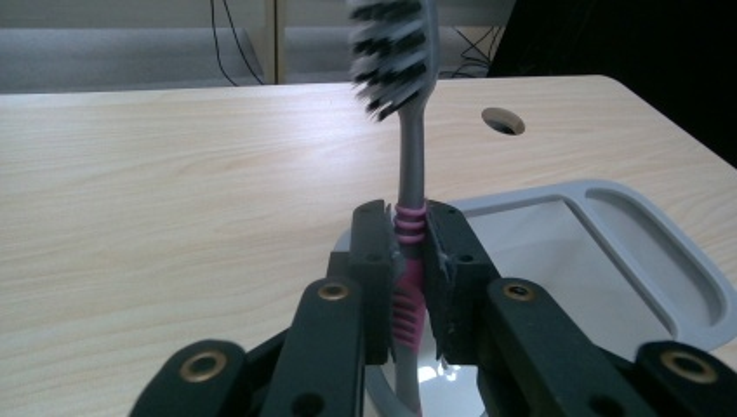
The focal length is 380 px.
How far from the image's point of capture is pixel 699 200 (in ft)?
1.220

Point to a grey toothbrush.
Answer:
(412,165)

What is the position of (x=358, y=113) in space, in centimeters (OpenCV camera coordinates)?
(-1.0, -9.3, 37.0)

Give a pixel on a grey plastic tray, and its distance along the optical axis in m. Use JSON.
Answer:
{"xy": [661, 261], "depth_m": 0.158}

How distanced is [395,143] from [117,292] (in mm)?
242

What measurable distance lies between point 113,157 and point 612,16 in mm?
1273

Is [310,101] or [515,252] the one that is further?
[310,101]

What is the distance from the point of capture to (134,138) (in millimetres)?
299

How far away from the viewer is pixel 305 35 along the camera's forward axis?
159.6cm

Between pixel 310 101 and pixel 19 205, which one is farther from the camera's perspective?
pixel 310 101

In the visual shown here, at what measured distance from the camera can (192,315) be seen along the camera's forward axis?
0.216m

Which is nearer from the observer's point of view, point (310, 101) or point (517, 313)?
point (517, 313)

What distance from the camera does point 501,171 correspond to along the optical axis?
35.1 centimetres

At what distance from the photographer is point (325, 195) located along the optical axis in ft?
0.962

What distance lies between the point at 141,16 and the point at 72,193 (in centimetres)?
114.6

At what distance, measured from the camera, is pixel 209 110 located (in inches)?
13.26

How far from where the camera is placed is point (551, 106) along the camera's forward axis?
44.6 centimetres

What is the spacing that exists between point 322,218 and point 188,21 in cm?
120.7

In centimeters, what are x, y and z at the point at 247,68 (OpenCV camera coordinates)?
(-45.3, -52.4, 140.5)
